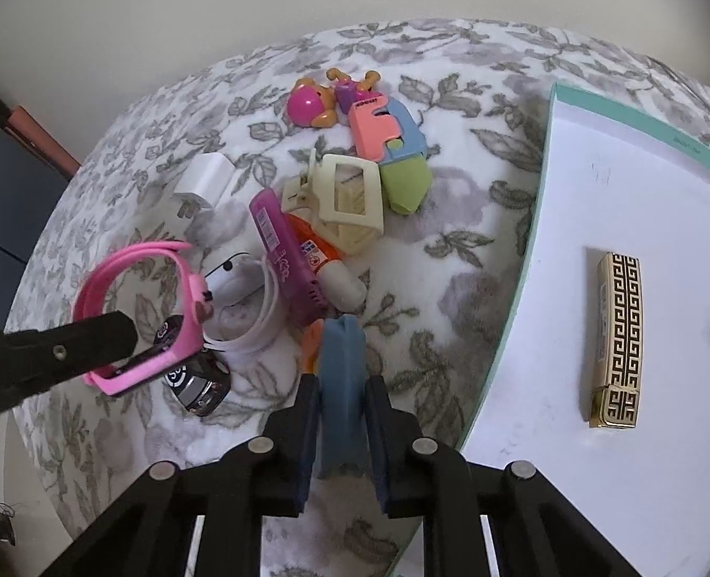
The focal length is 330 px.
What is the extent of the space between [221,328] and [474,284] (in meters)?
0.152

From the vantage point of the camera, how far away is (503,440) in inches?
4.75

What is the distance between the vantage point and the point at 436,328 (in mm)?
154

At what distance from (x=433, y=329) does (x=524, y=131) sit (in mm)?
155

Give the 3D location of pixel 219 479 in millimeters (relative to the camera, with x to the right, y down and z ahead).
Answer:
(-32, 45, 62)

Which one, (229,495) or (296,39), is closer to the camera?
(229,495)

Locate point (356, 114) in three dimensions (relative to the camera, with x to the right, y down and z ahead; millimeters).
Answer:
(2, -124, 207)

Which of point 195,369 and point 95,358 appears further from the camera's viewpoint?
point 195,369

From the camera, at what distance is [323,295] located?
0.157 m

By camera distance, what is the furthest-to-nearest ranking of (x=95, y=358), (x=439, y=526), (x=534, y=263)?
1. (x=534, y=263)
2. (x=95, y=358)
3. (x=439, y=526)

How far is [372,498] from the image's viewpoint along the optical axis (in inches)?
5.06

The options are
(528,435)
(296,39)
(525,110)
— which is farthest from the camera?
(296,39)

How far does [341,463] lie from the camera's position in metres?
0.109

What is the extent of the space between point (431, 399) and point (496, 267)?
0.242ft

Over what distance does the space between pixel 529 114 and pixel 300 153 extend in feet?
0.593

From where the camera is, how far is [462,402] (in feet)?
0.447

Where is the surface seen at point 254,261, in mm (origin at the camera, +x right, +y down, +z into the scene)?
(-55, -15, 172)

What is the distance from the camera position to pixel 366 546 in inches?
4.65

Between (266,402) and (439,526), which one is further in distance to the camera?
(266,402)

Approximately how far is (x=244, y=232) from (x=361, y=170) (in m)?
0.097

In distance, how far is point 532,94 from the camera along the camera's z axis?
196 millimetres

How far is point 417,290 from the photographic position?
0.165 meters

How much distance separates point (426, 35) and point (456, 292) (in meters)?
0.304
